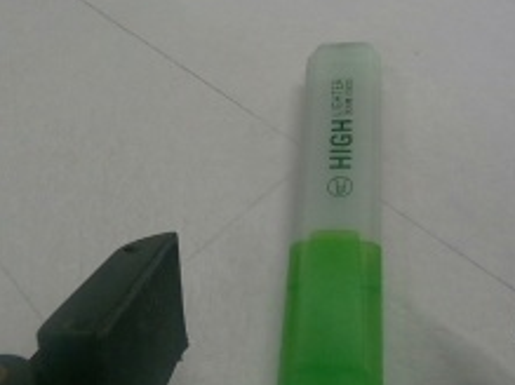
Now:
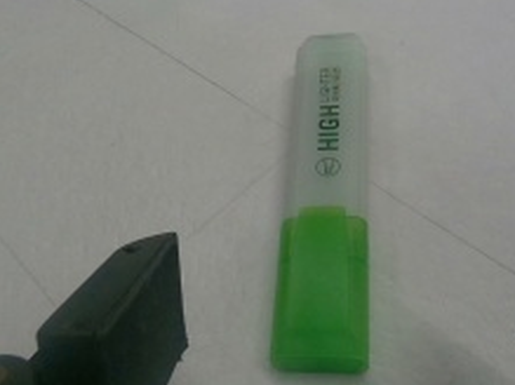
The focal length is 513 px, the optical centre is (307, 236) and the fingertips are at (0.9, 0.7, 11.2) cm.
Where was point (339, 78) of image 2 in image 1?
[352, 90]
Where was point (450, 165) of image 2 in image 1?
[467, 185]
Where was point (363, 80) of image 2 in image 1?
[376, 93]
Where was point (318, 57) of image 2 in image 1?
[330, 67]
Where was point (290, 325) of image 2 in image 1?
[298, 359]
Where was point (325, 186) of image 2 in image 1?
[337, 208]
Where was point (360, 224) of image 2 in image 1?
[374, 249]
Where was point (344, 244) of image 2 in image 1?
[357, 271]
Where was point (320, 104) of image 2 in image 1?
[332, 118]
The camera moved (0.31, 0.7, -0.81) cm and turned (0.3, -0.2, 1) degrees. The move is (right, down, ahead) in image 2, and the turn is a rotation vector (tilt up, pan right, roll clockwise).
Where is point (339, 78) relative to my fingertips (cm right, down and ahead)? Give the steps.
Same point in image 1: (352, 90)
Lens distortion: small
With the camera's turn undone = (352, 90) rotated by (-0.3, 0.2, -1) degrees = (351, 92)
Shift in y = 92 - 78 = 14 px
Pixels from centre = 92 - 236 = -144 px
Depth = (focal length * move down - pixels from centre * move ahead) / shift = (513 * 0.7 - (-144) * (-0.81)) / 14 = (359.1 - 116.64) / 14 = 242.46 / 14 = 17.3 cm
Right of the camera = (x - centre x) * depth / focal length = (339 - 307) * 17.3 / 513 = 1.1 cm
Down from the camera = (y - centre y) * depth / focal length = (78 - 236) * 17.3 / 513 = -5.3 cm
From the fingertips = (right, down, depth) - fingertips = (1.1, -5.3, 17.3) - (0.9, 0.7, 11.2) = (0.2, -6.0, 6.1) cm
If I closed now, would that point be between the fingertips? no
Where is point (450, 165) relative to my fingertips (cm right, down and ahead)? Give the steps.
Same point in image 1: (467, 185)
Lens distortion: small
With the camera's turn undone = (467, 185) rotated by (-0.3, 0.2, -1) degrees = (468, 185)
Shift in y = 185 - 165 = 20 px
Pixels from centre = 185 - 236 = -51 px
Depth = (focal length * move down - pixels from centre * move ahead) / shift = (513 * 0.7 - (-51) * (-0.81)) / 20 = (359.1 - 41.31) / 20 = 317.79 / 20 = 15.9 cm
Right of the camera = (x - centre x) * depth / focal length = (450 - 307) * 15.9 / 513 = 4.4 cm
Down from the camera = (y - centre y) * depth / focal length = (165 - 236) * 15.9 / 513 = -2.2 cm
From the fingertips = (right, down, depth) - fingertips = (4.4, -2.2, 15.9) - (0.9, 0.7, 11.2) = (3.5, -2.9, 4.7) cm
If I closed now, would that point be between the fingertips? no
